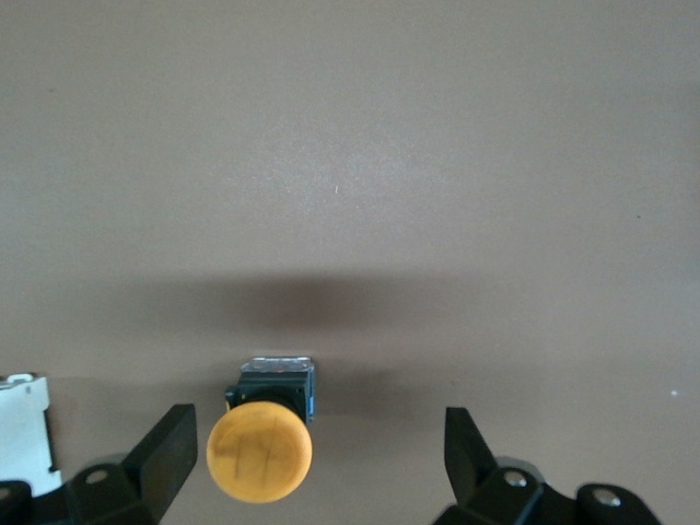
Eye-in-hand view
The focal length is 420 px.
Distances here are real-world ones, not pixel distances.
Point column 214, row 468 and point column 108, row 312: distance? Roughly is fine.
around 12cm
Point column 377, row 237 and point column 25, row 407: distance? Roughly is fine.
around 20cm
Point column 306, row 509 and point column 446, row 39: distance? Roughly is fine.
around 27cm
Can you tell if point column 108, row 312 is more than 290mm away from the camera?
no
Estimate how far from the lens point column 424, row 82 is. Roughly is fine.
around 23cm
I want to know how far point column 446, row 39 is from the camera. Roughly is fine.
around 23cm
